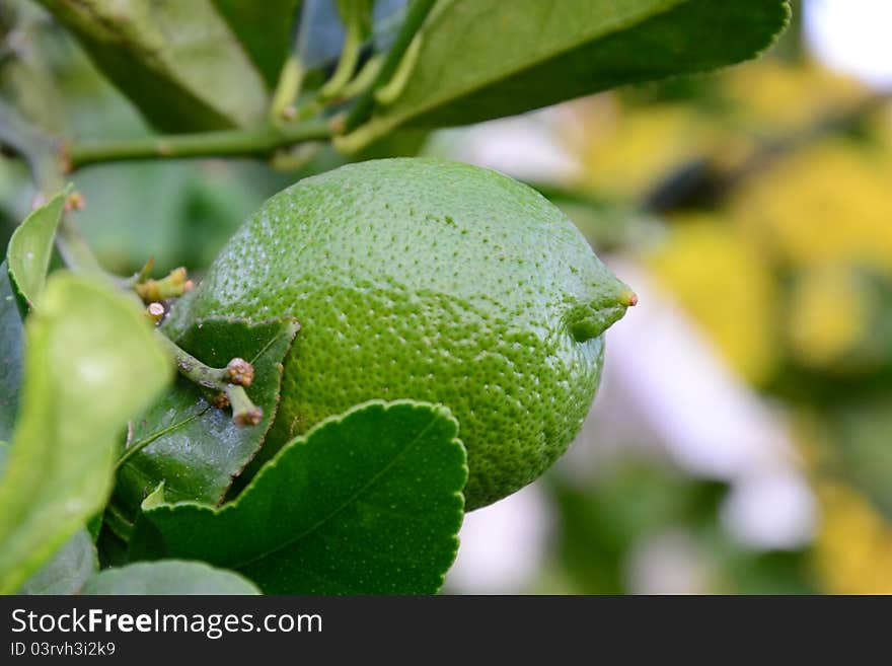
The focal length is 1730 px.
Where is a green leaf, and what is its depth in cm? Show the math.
Location: (337, 510)
Edges: (133, 552), (464, 476)
Size in the image = √((464 - 133)² + (552 - 476)²) = 340 px
True size ≈ 4.8 cm
Depth = focal length × true size / size in the image = 1730 × 4.8 / 340 = 24.4 cm
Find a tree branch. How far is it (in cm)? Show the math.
Location: (197, 144)
Edges: (65, 156), (330, 132)
Size in the image = √((330 - 65)² + (156 - 132)²) = 266 px
True size ≈ 5.1 cm
Depth = focal length × true size / size in the image = 1730 × 5.1 / 266 = 33.2 cm
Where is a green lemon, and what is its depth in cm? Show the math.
Location: (428, 305)
Edges: (229, 244), (598, 362)
Size in the image = √((598 - 229)² + (362 - 244)²) = 387 px
True size ≈ 5.8 cm
Depth = focal length × true size / size in the image = 1730 × 5.8 / 387 = 25.9 cm
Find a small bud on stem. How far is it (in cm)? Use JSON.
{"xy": [164, 286], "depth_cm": 28.3}
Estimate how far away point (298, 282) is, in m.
0.26
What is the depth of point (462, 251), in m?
0.26
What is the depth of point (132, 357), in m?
0.19
